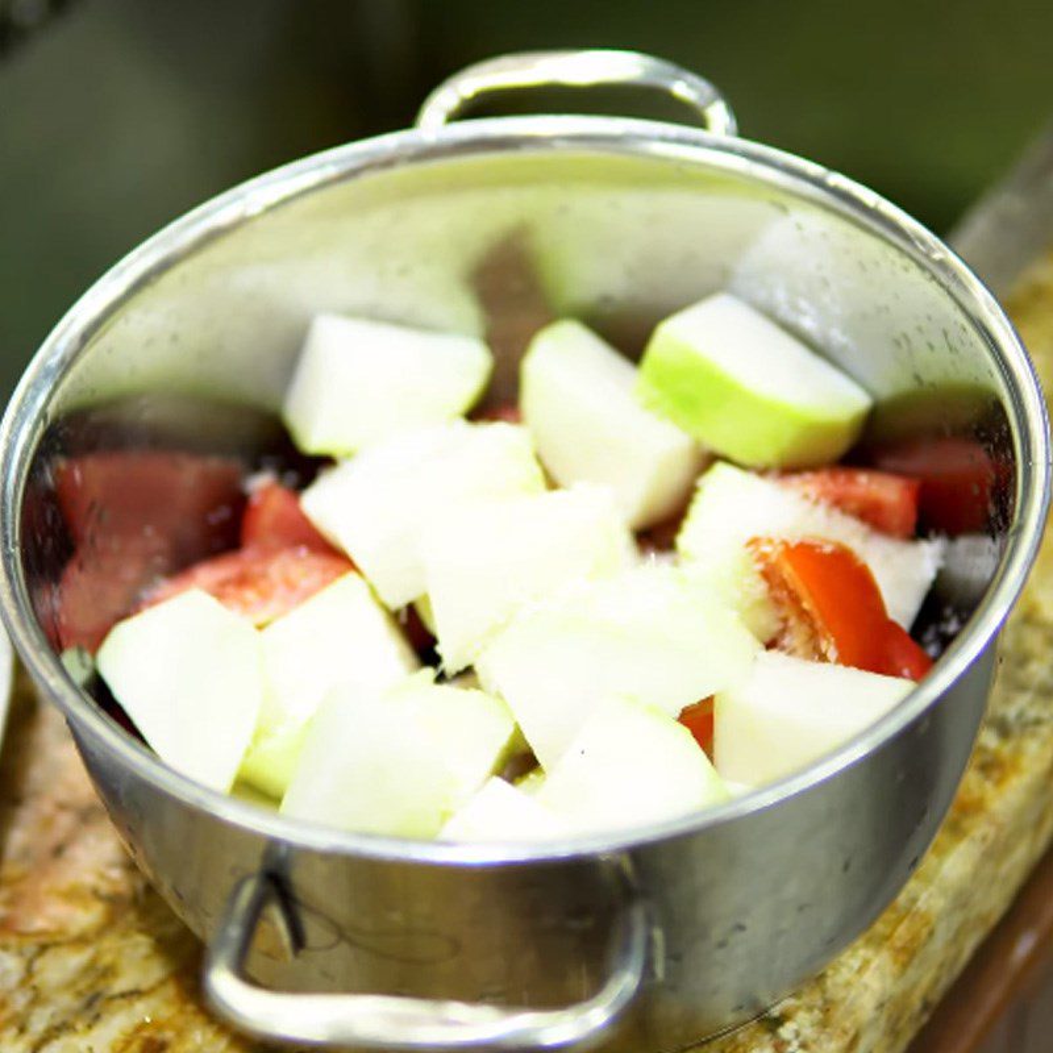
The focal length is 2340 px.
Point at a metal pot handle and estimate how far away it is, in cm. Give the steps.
Location: (581, 78)
Endpoints: (441, 83), (723, 96)
Size in the image = sqrt((723 - 441)^2 + (96 - 83)^2) = 282 px
Real size: about 6.8 cm
Distance from the camera = focal length * real size / size in the image = 2340 * 6.8 / 282 = 56.4 cm
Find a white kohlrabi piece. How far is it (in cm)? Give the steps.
Location: (614, 653)
Endpoints: (485, 685), (740, 621)
Size in the image = sqrt((740 - 485)^2 + (685 - 621)^2) = 263 px
Real size: about 5.7 cm
Distance from the camera = focal length * real size / size in the image = 2340 * 5.7 / 263 = 50.7 cm
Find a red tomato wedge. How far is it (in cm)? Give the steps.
Location: (257, 579)
Endpoints: (144, 598), (352, 569)
Size in the image = sqrt((352 - 144)^2 + (598 - 569)^2) = 210 px
Real size: about 5.1 cm
Distance from the camera = focal length * real size / size in the image = 2340 * 5.1 / 210 = 56.8 cm
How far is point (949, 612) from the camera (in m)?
0.554
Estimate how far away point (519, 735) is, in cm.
51.4
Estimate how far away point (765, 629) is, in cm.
53.8
